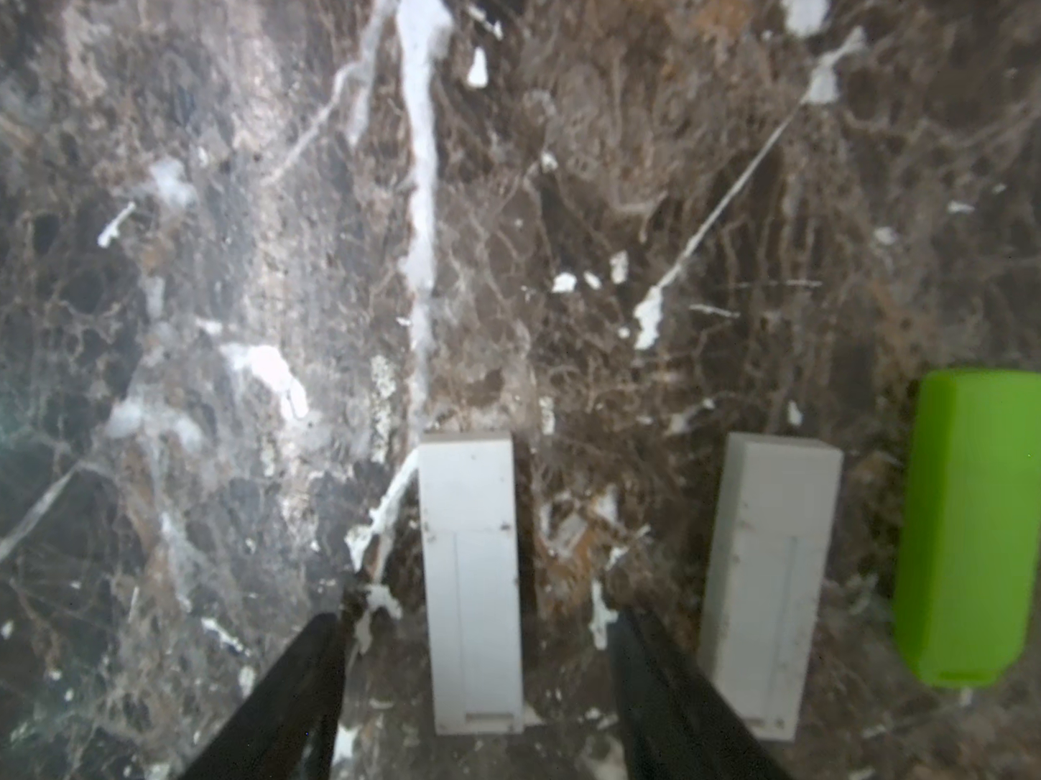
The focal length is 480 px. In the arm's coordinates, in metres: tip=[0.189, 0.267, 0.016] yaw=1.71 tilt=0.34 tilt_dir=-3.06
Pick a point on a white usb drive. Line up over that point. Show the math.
White usb drive: pixel (470, 574)
Going straight down, the gripper lands at: (485, 633)
Offset right in the picture: about -0.002 m
Offset up in the picture: about 0.012 m
Picture right, in the arm's axes = (cos(yaw), sin(yaw)) = (cos(1.71), sin(1.71)) = (-0.139, 0.990)
Picture up, in the arm's axes = (-sin(yaw), cos(yaw)) = (-0.990, -0.139)
Move = offset right * picture right + offset up * picture up = -0.002 * (-0.139, 0.990) + 0.012 * (-0.990, -0.139) = (-0.012, -0.004) m
Goal = tip + move = (0.189, 0.267) + (-0.012, -0.004) = (0.177, 0.263) m
Distance to move = sqrt((-0.012)^2 + (-0.004)^2) = 0.013 m
Lined up already (within 0.02 m)? 0.013 < 0.02, so yes
